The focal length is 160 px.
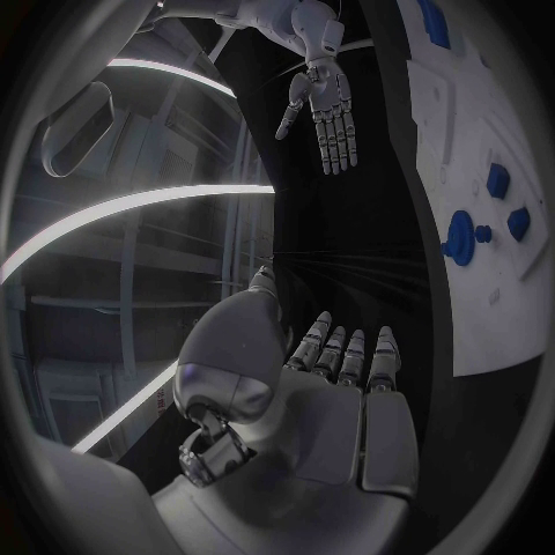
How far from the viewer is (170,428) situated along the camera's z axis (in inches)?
24.39

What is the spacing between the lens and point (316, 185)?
1.188 meters

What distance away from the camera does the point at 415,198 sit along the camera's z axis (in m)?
0.299

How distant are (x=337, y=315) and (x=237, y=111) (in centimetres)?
310.3

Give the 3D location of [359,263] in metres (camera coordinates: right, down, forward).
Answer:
(0.541, -0.084, 1.003)

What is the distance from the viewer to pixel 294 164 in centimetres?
118.3

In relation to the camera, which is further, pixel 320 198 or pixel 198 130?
pixel 198 130

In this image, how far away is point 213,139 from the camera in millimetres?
2045

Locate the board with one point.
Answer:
[480, 152]

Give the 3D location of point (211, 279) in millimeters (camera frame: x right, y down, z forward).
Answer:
(-1031, 11, 2239)

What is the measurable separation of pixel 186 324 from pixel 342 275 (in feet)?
7.017

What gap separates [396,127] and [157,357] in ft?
9.329

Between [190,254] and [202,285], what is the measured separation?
407 millimetres

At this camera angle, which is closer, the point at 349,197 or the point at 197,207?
the point at 349,197

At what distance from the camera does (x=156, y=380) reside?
1.092 metres

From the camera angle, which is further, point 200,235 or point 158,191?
point 200,235

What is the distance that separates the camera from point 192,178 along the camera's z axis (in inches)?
75.45

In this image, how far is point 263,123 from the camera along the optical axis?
1009 millimetres
